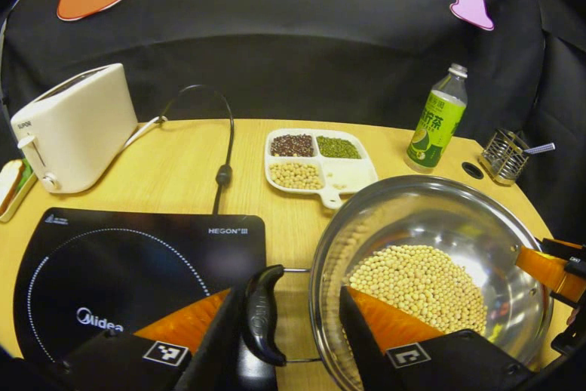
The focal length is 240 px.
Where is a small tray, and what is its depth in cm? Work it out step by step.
Pixel: (347, 174)
Endpoints: (264, 166), (375, 171)
Size in pixels = sqrt((375 - 264)^2 + (171 - 166)^2) = 111 px
Real size ≈ 15.3 cm
Distance from the camera = focal length * real size / size in pixels = 240 * 15.3 / 111 = 33.1 cm
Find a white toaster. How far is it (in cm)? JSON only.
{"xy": [99, 120], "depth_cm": 25.0}
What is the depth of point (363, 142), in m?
0.397
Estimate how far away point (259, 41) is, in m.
0.404
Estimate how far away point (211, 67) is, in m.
0.425
